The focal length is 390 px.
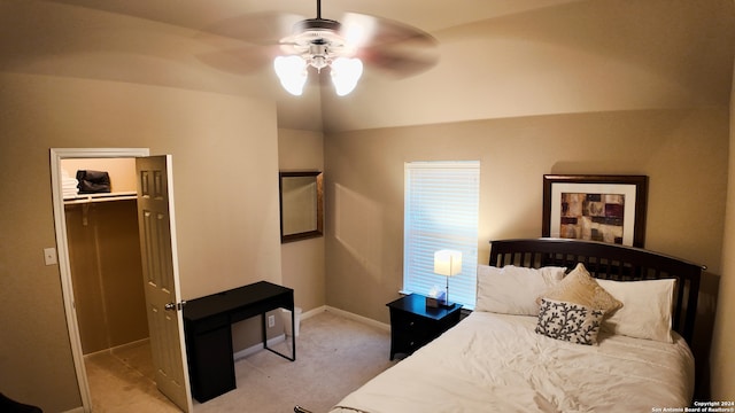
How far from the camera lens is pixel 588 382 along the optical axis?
2.18m

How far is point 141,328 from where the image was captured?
169 inches

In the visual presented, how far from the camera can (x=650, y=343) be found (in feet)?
8.45

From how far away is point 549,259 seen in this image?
3.32m

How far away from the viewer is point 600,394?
6.77 feet

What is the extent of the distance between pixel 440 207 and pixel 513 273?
1.19m

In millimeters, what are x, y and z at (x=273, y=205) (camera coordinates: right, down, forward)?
(-1034, -6, 4266)

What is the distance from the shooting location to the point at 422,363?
2.43 metres

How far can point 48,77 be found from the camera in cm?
275

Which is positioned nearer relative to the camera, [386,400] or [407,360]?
[386,400]

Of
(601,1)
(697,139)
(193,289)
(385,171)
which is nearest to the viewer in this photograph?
(601,1)

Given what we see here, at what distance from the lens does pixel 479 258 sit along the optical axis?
12.7 ft

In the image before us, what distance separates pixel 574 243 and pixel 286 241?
3084 millimetres

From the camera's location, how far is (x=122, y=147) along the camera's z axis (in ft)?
10.2

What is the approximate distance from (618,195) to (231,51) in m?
3.29

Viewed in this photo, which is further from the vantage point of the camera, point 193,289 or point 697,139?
point 193,289

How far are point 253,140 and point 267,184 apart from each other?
484mm

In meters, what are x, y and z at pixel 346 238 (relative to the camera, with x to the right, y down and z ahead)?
(-0.27, 0.40, 4.94)

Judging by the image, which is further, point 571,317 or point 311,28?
point 571,317

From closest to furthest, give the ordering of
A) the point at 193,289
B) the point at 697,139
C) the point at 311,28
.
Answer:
the point at 311,28, the point at 697,139, the point at 193,289

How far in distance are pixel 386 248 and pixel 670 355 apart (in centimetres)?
276

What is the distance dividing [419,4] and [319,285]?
3733 millimetres

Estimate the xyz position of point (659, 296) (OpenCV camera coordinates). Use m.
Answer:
(2.00, 0.62, 2.64)
